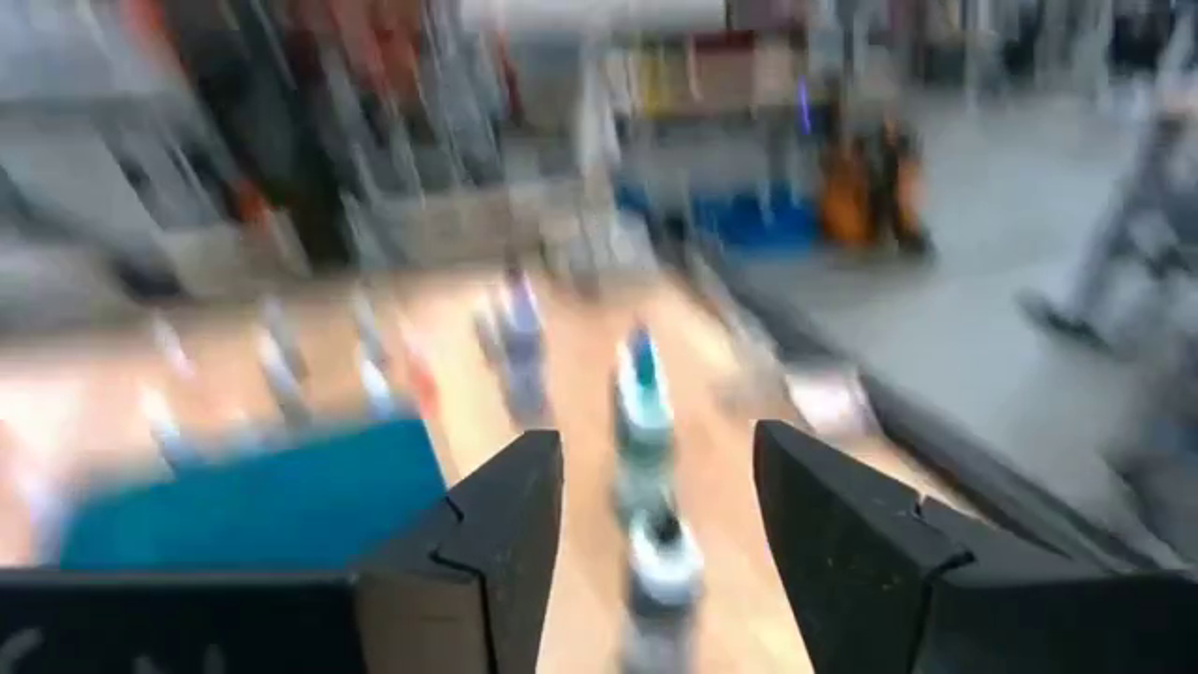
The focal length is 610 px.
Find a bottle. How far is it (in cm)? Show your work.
Pixel: (663, 551)
Edges: (627, 589), (700, 594)
Size in the image = sqrt((700 - 627)^2 + (594 - 589)^2) = 73 px
Physical size ≈ 3.2 cm
Distance from the camera = focal length * physical size / size in the image = 610 * 3.2 / 73 = 26.7 cm
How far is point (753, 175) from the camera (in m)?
3.14
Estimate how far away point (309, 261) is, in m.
0.66
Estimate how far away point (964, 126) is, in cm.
384.2
